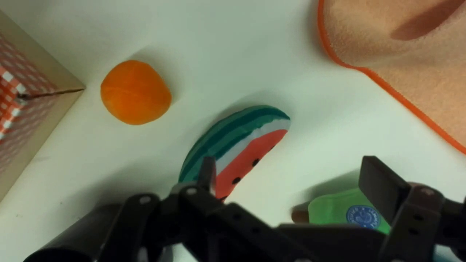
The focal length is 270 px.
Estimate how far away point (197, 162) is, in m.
0.22
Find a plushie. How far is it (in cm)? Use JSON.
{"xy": [233, 145], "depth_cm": 20.9}
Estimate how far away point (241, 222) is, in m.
0.09
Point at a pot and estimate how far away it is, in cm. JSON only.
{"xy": [78, 233], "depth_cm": 21.7}
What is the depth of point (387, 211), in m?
0.13
